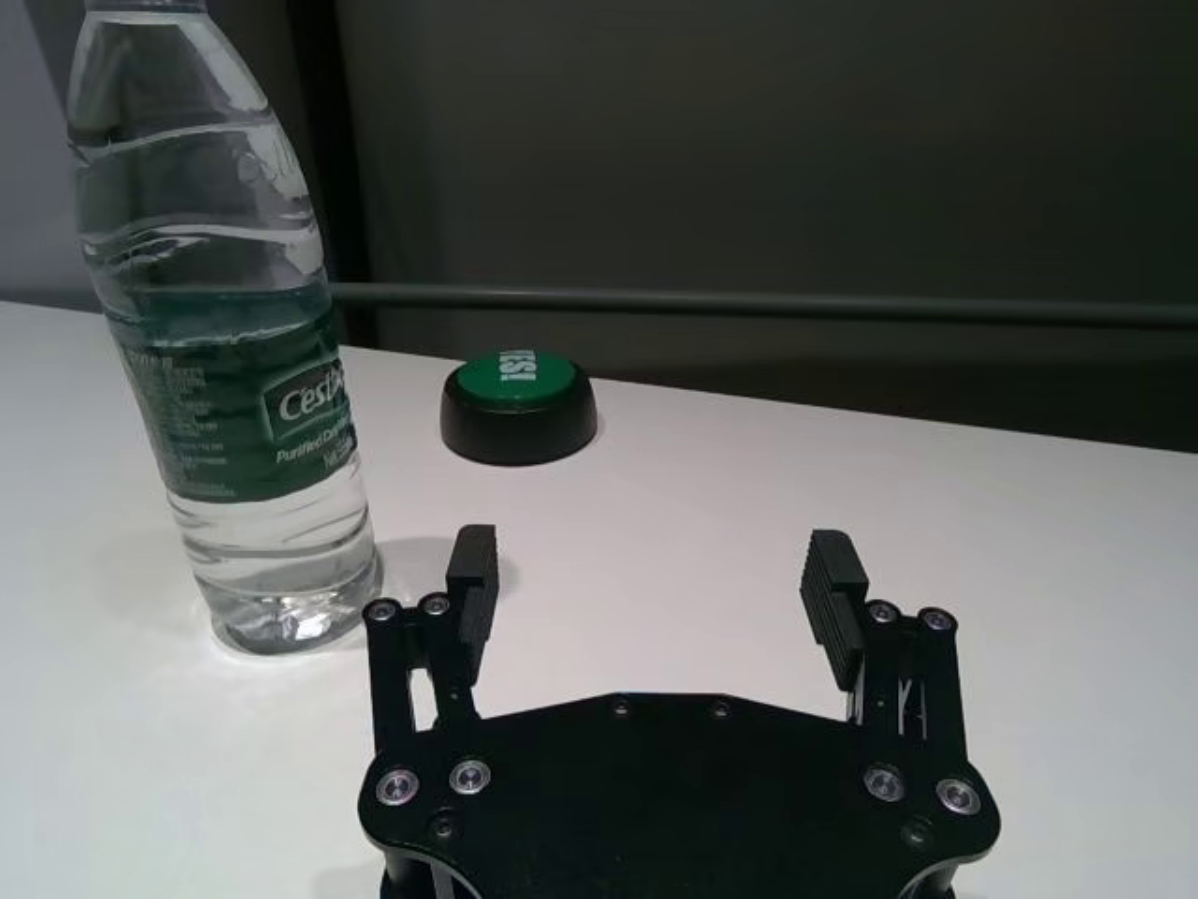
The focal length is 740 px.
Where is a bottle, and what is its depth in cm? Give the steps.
Position in the image: (193, 206)
Opposite edges: (119, 346), (326, 288)
Size in pixels = sqrt((326 - 119)**2 + (346 - 288)**2) = 215 px
True size ~ 6.0 cm
Distance = focal length * true size / size in pixels = 740 * 6.0 / 215 = 20.7 cm
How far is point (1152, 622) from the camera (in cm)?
28.6
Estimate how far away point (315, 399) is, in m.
0.23
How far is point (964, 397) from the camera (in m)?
0.94
